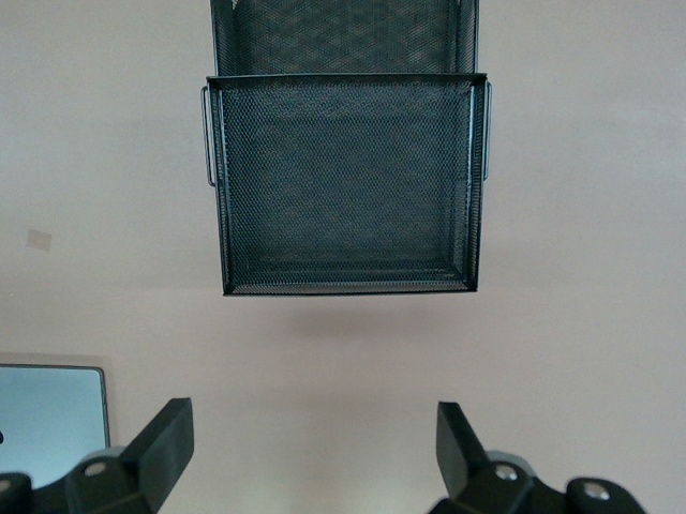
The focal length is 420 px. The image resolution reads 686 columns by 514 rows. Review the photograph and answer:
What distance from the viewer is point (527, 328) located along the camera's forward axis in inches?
22.49

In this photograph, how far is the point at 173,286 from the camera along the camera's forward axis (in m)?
0.554

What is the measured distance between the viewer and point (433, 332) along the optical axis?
571mm

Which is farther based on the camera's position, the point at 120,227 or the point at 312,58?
the point at 120,227

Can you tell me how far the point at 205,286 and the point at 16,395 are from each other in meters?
0.316

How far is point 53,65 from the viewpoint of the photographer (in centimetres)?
50.0

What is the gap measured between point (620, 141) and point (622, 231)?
117mm

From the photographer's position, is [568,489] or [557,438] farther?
[557,438]

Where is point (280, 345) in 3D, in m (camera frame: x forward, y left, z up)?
(0.571, 0.090, -0.119)

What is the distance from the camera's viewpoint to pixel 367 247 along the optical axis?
546mm

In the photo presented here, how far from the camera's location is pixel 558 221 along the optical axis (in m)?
0.545

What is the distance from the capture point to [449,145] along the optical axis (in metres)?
0.517

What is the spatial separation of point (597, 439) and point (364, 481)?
348 mm

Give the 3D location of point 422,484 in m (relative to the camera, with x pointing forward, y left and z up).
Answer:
(0.613, -0.115, -0.337)

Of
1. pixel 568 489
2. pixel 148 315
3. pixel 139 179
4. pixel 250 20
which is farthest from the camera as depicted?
pixel 148 315

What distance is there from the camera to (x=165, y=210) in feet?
1.757

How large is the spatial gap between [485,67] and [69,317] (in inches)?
25.05

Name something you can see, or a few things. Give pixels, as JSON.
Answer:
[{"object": "black wire-mesh stacked tray", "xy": [345, 288]}]
